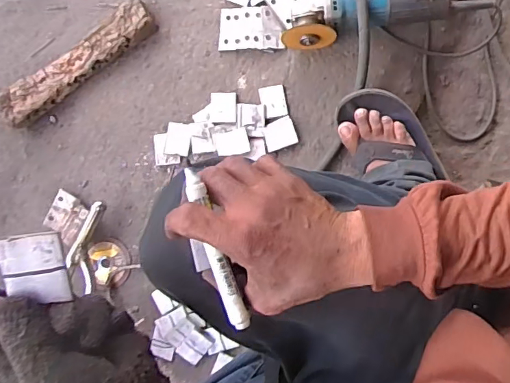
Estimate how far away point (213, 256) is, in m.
0.336
